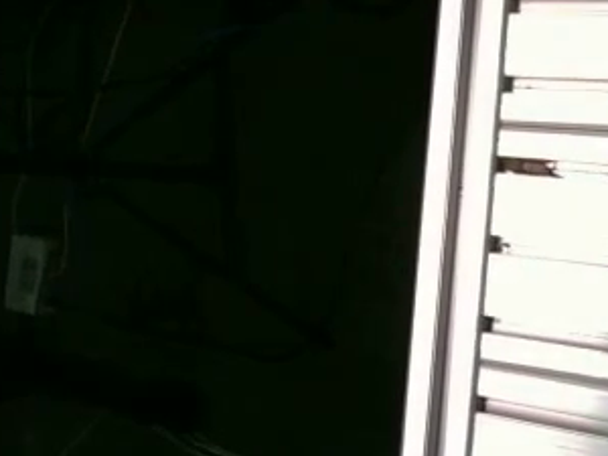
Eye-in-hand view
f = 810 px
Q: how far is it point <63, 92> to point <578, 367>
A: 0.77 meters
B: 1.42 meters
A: B: 1.42 meters
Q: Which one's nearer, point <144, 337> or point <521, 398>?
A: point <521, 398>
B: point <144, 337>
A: A: point <521, 398>
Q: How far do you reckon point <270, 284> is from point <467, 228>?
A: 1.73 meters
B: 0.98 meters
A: B: 0.98 meters
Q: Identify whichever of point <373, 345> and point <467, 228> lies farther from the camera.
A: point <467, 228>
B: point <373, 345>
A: B: point <373, 345>
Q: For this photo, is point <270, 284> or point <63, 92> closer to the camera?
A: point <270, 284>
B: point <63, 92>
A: A: point <270, 284>
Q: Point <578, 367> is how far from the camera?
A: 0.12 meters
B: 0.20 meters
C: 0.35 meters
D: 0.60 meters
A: C: 0.35 meters
